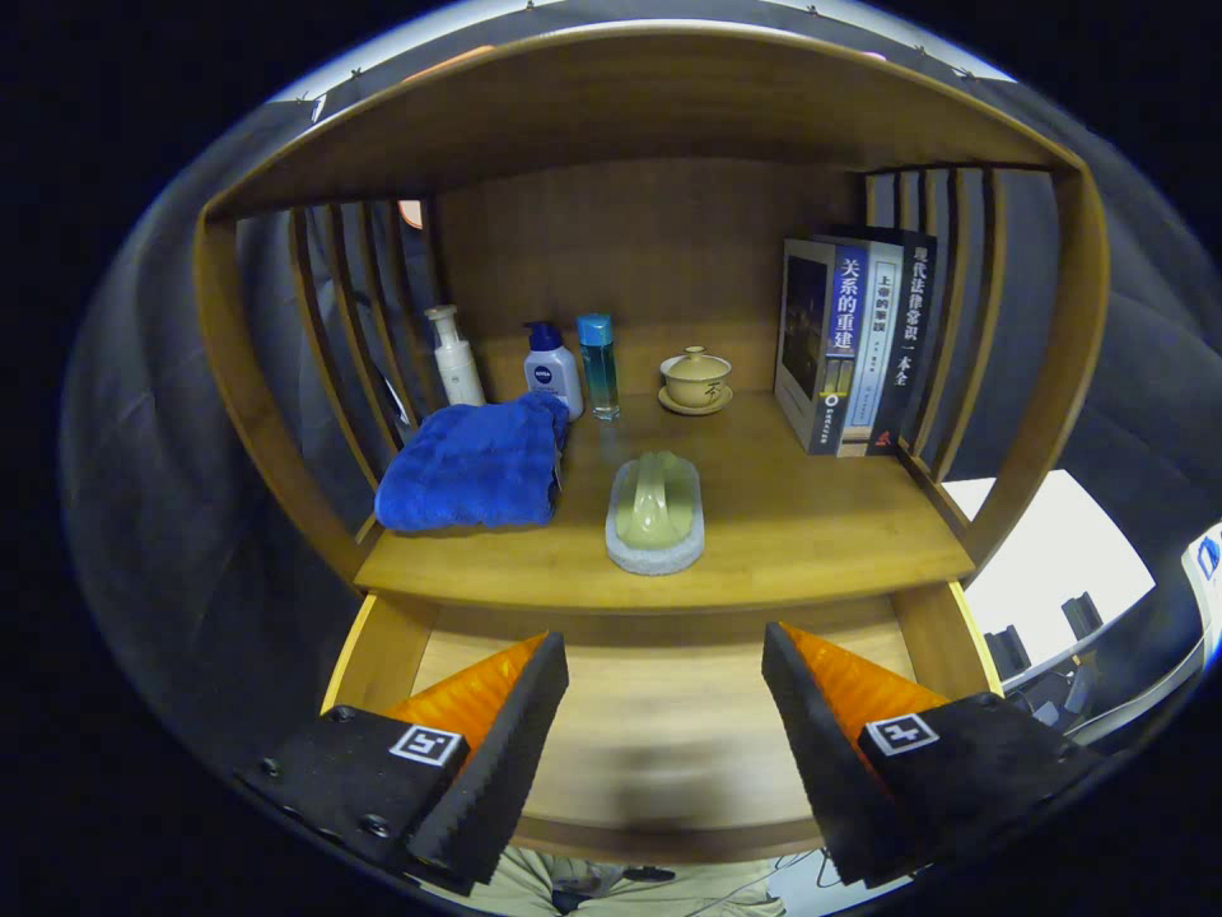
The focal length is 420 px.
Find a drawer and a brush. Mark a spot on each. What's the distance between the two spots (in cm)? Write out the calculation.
Drawer: pixel (651, 713), depth ≈ 29.4 cm
Brush: pixel (654, 513), depth ≈ 27.1 cm
Offset in the image plane ≈ 19.9 cm
Depth offset = 29.4 - 27.1 = 2.3 cm
Distance = √(offset in the image plane² + depth offset²) = √(19.9² + 2.3²) = 20.0 cm
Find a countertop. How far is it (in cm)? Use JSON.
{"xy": [803, 535], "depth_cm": 30.4}
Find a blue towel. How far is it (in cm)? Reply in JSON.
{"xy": [476, 465], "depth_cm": 30.9}
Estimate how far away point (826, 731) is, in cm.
7.4
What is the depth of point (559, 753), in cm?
26.1
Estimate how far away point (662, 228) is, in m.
0.379
